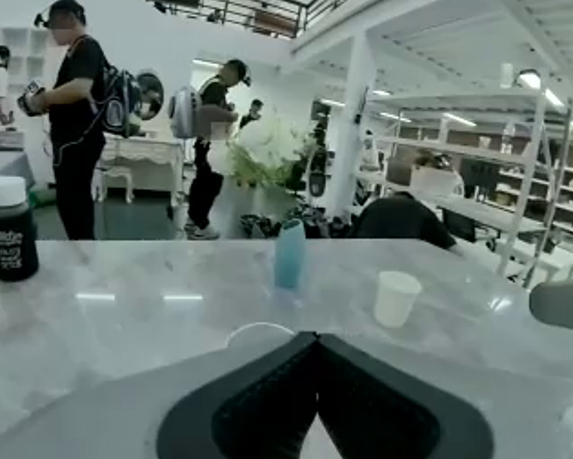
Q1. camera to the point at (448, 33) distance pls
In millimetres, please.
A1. Estimated at 2390 millimetres.

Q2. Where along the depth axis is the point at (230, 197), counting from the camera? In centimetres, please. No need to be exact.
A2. That's 339 centimetres.

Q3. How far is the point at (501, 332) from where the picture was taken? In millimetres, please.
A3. Somewhere near 411 millimetres.

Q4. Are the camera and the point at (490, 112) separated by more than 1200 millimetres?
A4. yes

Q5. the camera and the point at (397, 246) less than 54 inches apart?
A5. yes

